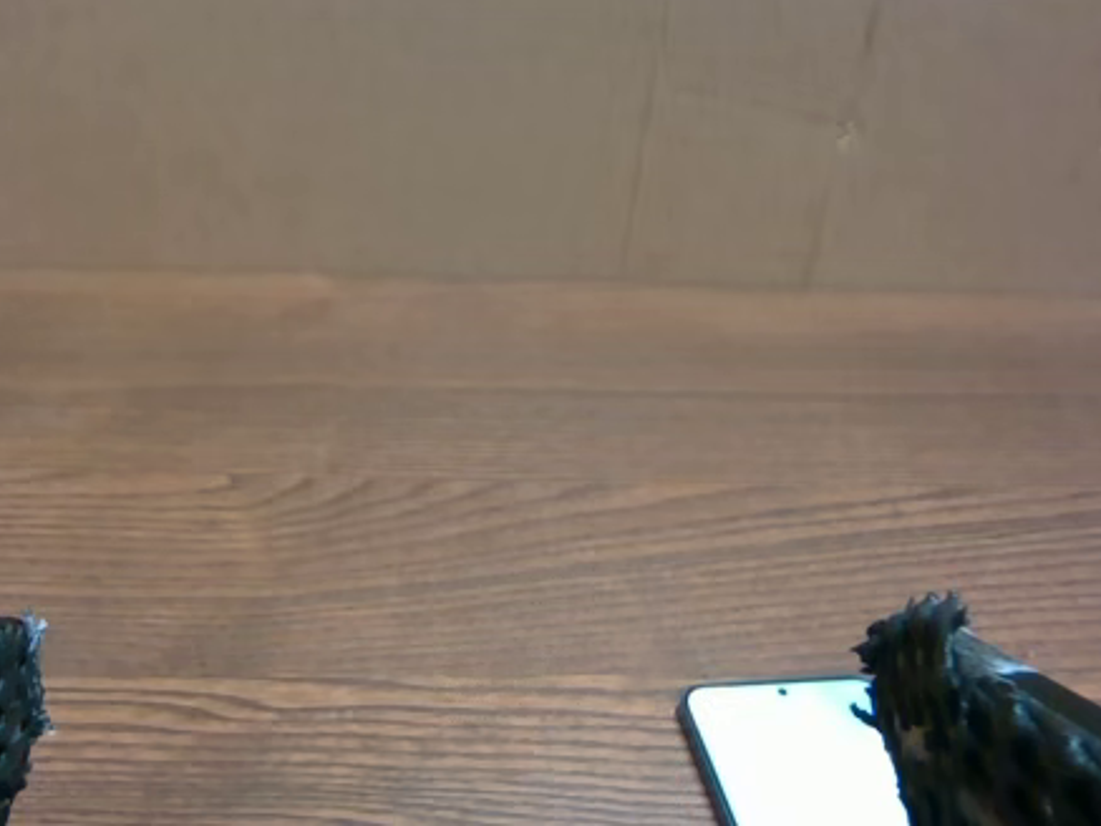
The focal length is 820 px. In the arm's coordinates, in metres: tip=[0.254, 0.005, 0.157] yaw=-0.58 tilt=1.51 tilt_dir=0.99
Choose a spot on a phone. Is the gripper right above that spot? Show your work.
Phone: pixel (794, 761)
Spot straight below the gripper: below the image
Offset right in the image ≈ 0.129 m
Offset up in the image ≈ 0.107 m
Image right, in the arm's axes = (cos(yaw), sin(yaw)) = (cos(-0.58), sin(-0.58)) = (0.836, -0.548)
Image up, in the arm's axes = (-sin(yaw), cos(yaw)) = (0.548, 0.836)
Move = offset right × image right + offset up × image up = 0.129 × (0.836, -0.548) + 0.107 × (0.548, 0.836) = (0.166, 0.019) m
Target = tip + move = (0.254, 0.005) + (0.166, 0.019) = (0.420, 0.024) m
Length of the move = √(0.166² + 0.019²) = 0.167 m
Lined up (within 0.02 m)? 0.167 ≥ 0.02, so no
